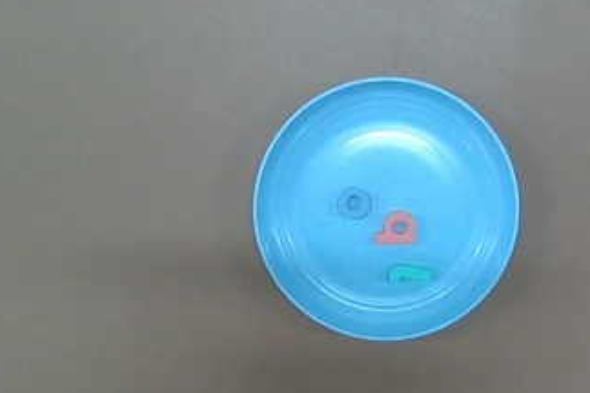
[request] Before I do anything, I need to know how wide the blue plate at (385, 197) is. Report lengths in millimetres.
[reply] 197 millimeters.
